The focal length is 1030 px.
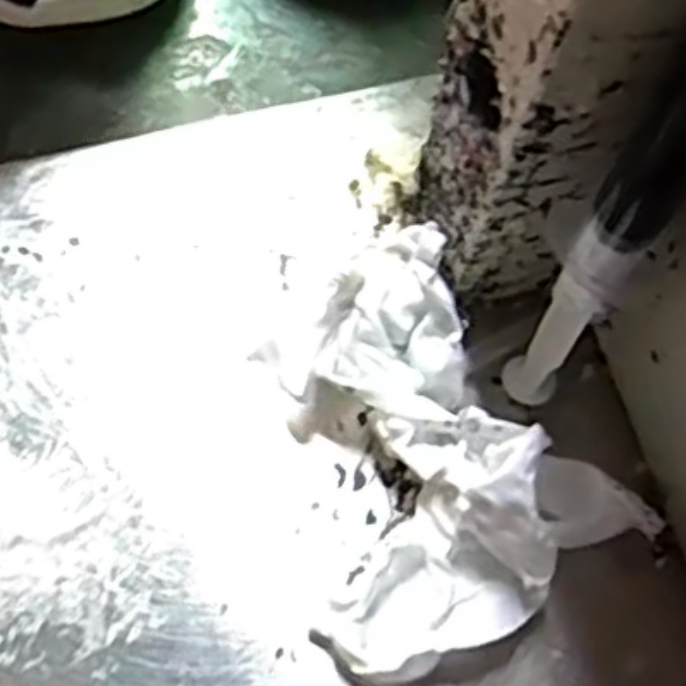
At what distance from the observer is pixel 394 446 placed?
279 millimetres

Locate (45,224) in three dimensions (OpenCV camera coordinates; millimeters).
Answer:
(-91, -36, 317)

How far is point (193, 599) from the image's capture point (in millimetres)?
283

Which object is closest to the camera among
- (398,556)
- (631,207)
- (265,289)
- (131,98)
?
(631,207)

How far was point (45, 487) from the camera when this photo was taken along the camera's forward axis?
290mm

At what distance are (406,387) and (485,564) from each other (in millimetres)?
52

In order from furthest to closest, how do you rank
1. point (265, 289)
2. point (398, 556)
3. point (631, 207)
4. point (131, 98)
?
point (131, 98) → point (265, 289) → point (398, 556) → point (631, 207)

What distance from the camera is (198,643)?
0.916 feet

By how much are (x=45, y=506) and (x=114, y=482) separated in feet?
0.063

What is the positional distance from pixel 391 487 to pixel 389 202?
3.57 inches

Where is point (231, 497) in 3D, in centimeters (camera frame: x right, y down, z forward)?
(-3.1, 4.3, 29.2)

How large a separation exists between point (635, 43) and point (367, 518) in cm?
15.3

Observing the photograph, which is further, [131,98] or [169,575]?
[131,98]

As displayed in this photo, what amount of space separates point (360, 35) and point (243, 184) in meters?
0.089

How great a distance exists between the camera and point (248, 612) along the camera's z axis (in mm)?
282

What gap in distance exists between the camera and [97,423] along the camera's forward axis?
11.72 inches

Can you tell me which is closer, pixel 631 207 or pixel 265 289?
pixel 631 207

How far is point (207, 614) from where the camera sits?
282 mm

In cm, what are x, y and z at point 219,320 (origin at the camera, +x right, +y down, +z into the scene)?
(-3.7, -0.7, 31.0)

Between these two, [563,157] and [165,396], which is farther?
[165,396]

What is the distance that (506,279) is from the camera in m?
0.299

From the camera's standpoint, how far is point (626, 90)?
0.679ft

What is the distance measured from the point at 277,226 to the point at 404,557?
110 mm
